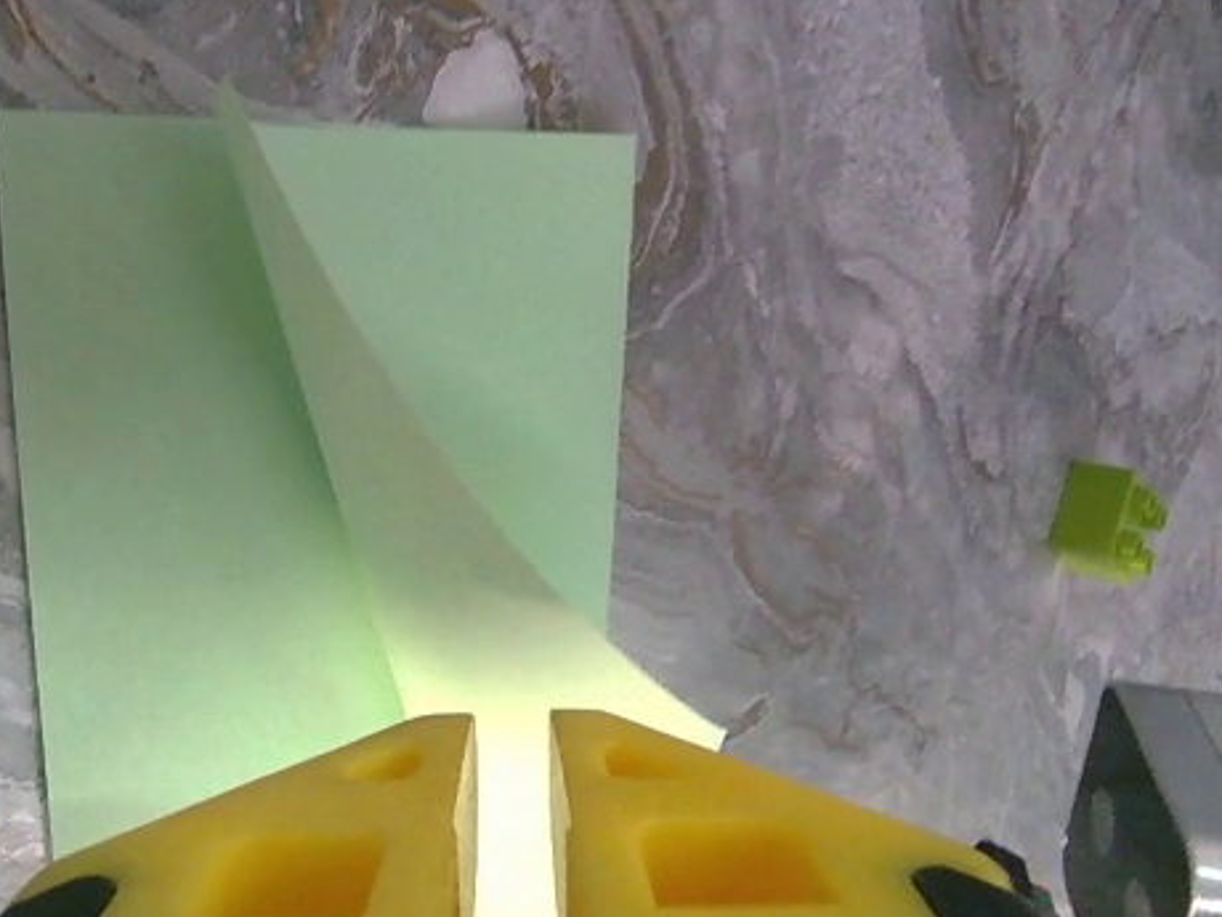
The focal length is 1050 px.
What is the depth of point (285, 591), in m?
0.140
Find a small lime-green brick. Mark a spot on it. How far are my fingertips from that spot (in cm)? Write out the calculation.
Where the fingertips would meet: pixel (505, 766), depth ≈ 9.3 cm
Small lime-green brick: pixel (1106, 511), depth ≈ 33.7 cm
Ahead = object depth − fingertip depth = 33.7 − 9.3 = 24.4 cm
Right of the fingertips ≈ 19.9 cm
Down from the fingertips ≈ 1.0 cm
Total distance = √(ahead² + right² + down²) = √(24.4² + 19.9² + 1.0²) = 31.5 cm
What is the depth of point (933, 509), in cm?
28.1
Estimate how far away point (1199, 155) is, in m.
0.399
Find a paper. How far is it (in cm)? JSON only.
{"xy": [314, 357], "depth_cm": 13.3}
